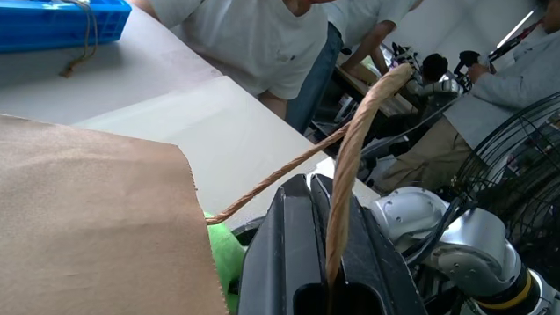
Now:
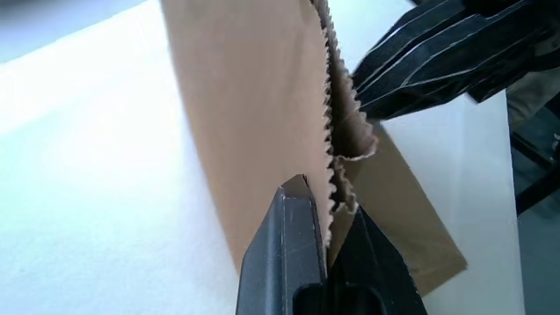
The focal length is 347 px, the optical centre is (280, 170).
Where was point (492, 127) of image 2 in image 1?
hidden
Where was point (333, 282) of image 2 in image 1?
on the gripper
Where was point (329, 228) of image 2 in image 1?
moved
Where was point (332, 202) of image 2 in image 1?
moved
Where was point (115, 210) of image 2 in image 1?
out of view
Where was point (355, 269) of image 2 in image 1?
on the gripper
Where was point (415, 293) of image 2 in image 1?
on the gripper
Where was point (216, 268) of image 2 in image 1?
out of view
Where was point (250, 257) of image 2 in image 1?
on the gripper
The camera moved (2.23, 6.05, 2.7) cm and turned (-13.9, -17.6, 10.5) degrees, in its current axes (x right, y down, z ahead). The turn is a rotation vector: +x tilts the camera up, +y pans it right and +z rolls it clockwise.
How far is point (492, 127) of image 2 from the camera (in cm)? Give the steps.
In image 1: hidden, so can't triangulate
Depth by eye ≈ 33.4 cm
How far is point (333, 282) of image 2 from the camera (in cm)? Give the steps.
In image 1: it moves with the camera, so can't triangulate
Depth by eye ≈ 6.4 cm
